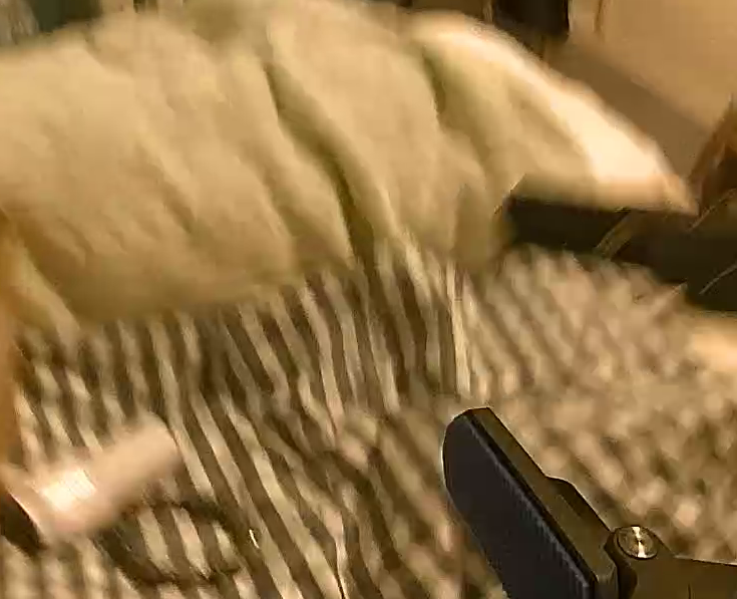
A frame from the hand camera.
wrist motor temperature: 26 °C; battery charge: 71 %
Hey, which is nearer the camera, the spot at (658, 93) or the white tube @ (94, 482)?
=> Of the spot at (658, 93) and the white tube @ (94, 482), nearest the camera position is the white tube @ (94, 482).
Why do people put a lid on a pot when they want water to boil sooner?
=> A lid traps heat and steam, so the water warms up faster.
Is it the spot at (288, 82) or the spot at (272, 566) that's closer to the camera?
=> Depth-wise, of the spot at (288, 82) and the spot at (272, 566), the nearer is the spot at (272, 566).
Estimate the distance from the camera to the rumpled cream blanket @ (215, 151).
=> The camera is separated from the rumpled cream blanket @ (215, 151) by 15.4 in.
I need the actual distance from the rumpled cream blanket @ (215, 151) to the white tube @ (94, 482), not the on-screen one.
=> The segment joining the rumpled cream blanket @ (215, 151) and the white tube @ (94, 482) has a length of 8.8 in.
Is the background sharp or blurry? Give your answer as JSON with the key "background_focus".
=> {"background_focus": "blurry"}
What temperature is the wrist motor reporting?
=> 26 °C
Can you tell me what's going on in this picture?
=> A black gripper finger hovers over rumpled striped fabric, with a pale cream bundle of cloth behind it and a whitish cylindrical object off to the left.
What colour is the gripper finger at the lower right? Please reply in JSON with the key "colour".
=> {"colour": "black"}
